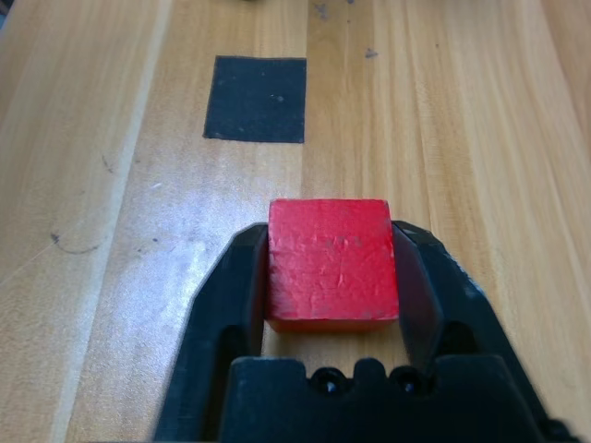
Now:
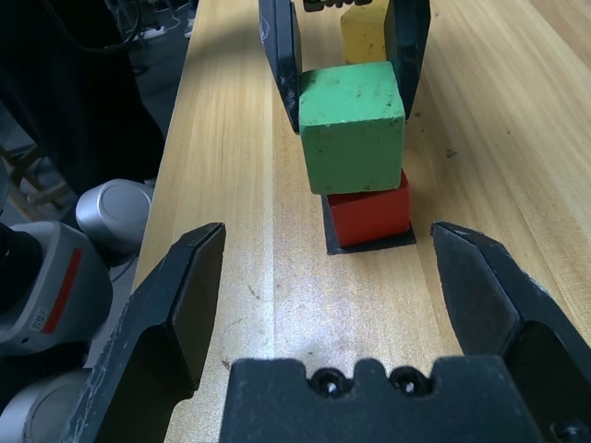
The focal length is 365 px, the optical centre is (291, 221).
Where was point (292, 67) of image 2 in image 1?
out of view
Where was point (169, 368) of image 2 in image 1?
on the gripper
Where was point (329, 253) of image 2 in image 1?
[205, 135]
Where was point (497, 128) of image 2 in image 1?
[427, 38]
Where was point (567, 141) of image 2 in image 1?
[490, 68]
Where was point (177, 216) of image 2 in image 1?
[31, 57]
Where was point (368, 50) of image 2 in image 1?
out of view
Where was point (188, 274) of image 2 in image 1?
on the gripper
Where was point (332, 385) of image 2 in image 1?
on the gripper
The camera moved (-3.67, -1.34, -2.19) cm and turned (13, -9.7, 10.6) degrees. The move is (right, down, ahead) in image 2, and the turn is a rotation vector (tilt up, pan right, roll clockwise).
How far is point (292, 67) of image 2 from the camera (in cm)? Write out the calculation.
Match in image 1: out of view, so can't triangulate
Estimated depth ~ 15.5 cm
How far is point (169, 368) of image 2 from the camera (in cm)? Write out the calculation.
Match in image 1: it moves with the camera, so can't triangulate
Estimated depth ~ 8.5 cm
